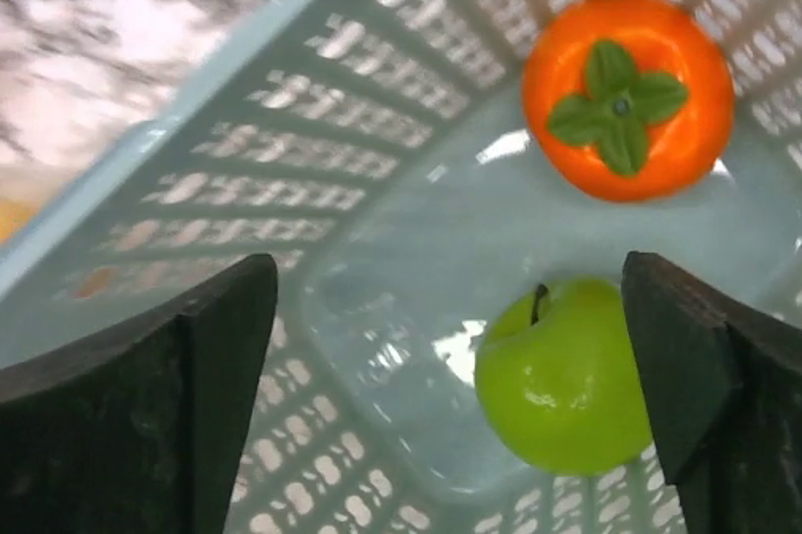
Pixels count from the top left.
Report the depth value at the orange persimmon. Answer: approximately 243mm
Work out how far left or right the orange persimmon is from the claw. Answer: 67mm right
